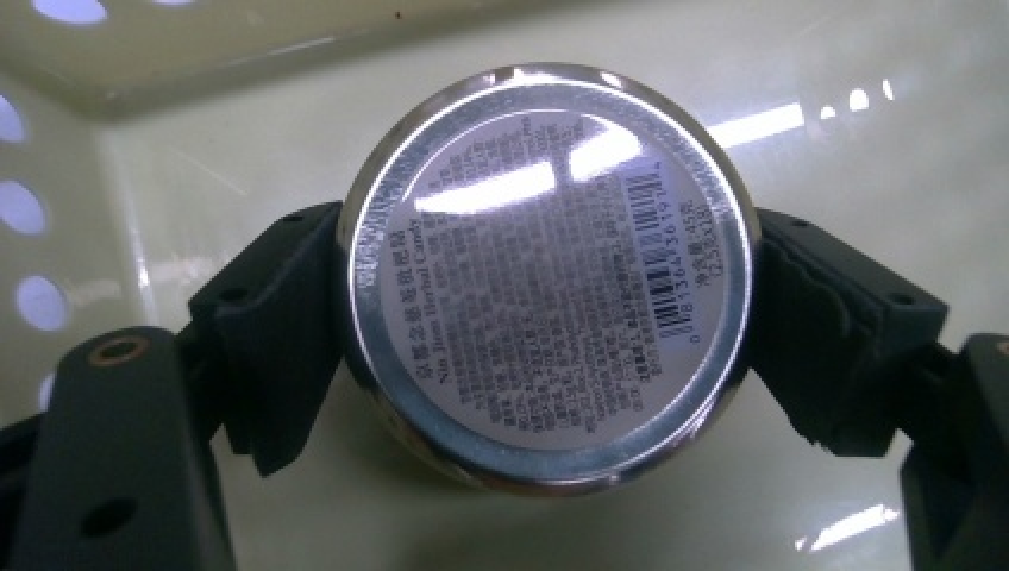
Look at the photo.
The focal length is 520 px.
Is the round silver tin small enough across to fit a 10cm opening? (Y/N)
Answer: Y
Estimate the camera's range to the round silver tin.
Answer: 6.9cm
